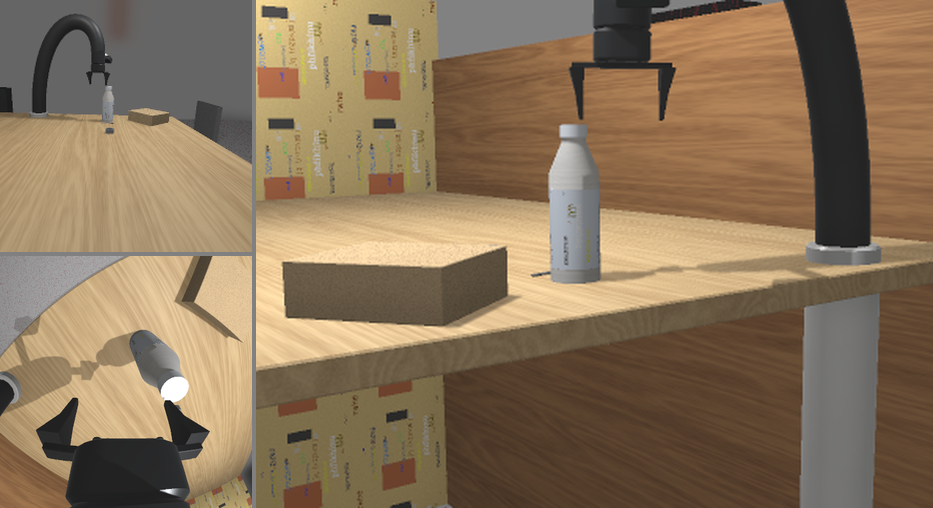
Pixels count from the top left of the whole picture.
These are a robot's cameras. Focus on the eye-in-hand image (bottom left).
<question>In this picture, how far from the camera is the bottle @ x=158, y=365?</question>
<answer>160 mm</answer>
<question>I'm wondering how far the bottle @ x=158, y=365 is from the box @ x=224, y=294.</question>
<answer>204 mm</answer>
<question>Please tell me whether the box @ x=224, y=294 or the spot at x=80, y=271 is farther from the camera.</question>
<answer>the spot at x=80, y=271</answer>
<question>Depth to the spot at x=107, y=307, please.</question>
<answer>246 mm</answer>
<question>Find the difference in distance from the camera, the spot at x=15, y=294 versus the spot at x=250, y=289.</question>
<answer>701 mm</answer>
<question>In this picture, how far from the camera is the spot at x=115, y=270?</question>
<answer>213 mm</answer>
